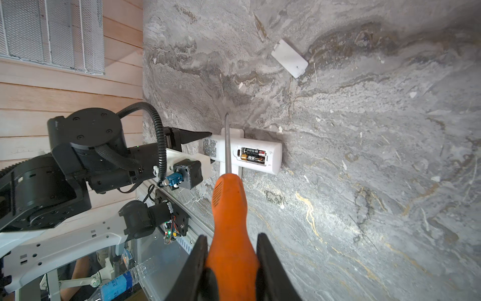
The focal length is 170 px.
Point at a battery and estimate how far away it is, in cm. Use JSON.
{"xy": [252, 152], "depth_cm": 28.8}
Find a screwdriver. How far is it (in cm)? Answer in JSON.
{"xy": [233, 261], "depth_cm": 6.8}
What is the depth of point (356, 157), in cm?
21.8
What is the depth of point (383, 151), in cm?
20.1
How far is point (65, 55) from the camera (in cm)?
48.4
